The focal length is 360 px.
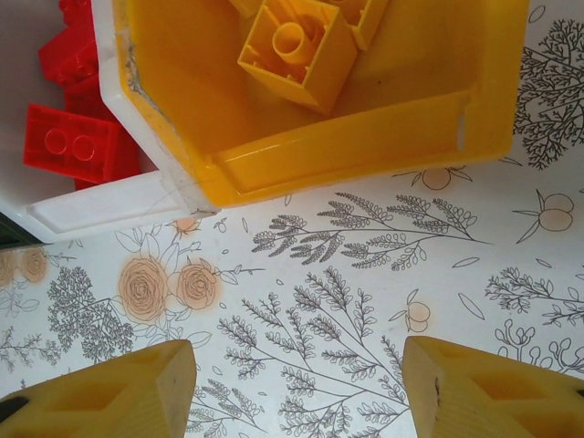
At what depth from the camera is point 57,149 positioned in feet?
0.592

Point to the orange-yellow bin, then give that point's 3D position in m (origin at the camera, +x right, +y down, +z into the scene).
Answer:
(347,151), at (0.019, -0.025, 0.132)

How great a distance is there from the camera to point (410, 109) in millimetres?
118

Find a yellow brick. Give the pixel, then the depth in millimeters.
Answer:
(292,50), 140 millimeters

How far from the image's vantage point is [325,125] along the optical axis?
0.129 m

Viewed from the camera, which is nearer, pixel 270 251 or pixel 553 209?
pixel 553 209

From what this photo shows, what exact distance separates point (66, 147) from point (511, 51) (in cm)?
19.5

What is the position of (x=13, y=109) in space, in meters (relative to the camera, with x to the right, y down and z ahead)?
(-0.152, -0.059, 0.190)

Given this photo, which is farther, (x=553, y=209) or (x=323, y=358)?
(x=323, y=358)

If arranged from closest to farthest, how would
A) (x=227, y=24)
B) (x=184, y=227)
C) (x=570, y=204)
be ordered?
(x=570, y=204) → (x=227, y=24) → (x=184, y=227)

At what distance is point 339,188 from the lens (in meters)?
0.173

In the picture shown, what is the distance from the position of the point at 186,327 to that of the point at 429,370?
0.161 m

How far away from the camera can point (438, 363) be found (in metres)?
0.074

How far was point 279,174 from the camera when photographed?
14.3 cm

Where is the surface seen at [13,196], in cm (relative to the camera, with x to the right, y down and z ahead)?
(-14.7, -1.1, 18.3)

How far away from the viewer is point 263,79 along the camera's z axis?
0.148 m

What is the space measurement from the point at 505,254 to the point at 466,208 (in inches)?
0.95

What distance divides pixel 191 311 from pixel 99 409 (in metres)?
0.148

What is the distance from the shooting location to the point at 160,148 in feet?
0.443

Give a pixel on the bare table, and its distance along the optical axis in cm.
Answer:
(366, 274), 16.8 cm
